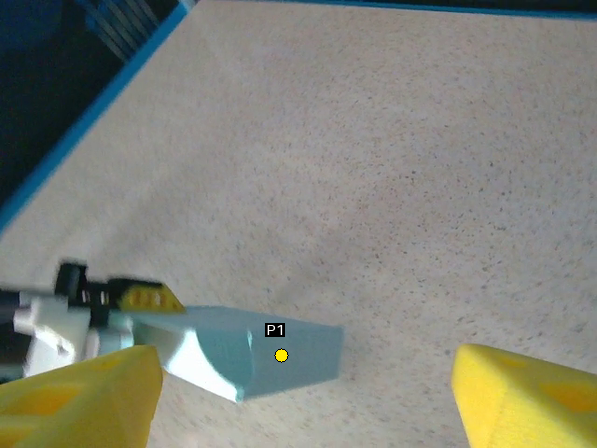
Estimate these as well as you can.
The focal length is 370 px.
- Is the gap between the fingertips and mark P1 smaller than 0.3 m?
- Yes
